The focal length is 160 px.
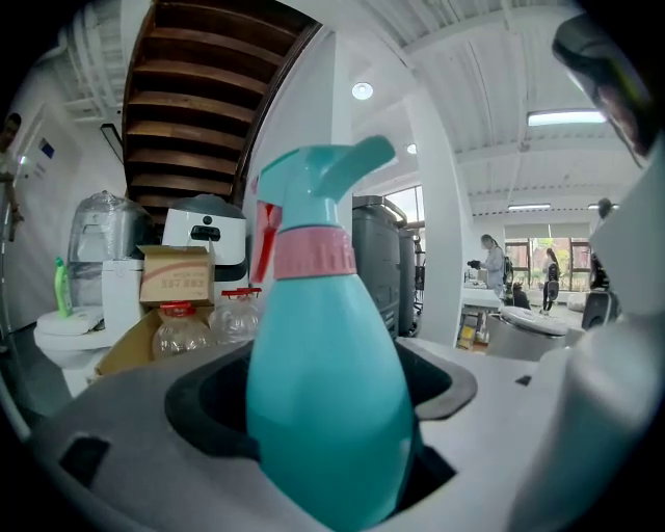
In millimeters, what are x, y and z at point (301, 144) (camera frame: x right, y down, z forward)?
(-131, -518, 572)

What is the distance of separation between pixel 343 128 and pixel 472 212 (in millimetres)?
5058

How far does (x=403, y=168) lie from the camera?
5293 millimetres

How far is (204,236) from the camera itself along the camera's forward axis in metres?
0.711

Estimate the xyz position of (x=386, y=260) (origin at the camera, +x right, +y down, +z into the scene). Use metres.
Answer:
(0.292, -0.024, 0.823)

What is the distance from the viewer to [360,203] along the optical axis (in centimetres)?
69.2

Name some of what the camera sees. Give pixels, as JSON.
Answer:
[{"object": "spray bottle", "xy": [326, 395]}]

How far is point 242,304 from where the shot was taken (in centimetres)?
59.4

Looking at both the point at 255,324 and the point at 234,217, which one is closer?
the point at 255,324

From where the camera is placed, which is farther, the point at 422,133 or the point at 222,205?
the point at 422,133

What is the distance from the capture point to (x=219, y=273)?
75.9 cm

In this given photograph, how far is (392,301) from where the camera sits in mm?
841

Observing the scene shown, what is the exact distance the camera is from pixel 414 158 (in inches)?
177.59

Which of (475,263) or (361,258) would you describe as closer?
(361,258)

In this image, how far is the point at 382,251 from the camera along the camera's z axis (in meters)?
0.804

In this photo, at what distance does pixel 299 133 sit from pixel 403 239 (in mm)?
1077

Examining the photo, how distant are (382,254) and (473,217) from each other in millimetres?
4928

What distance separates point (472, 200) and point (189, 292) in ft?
16.652
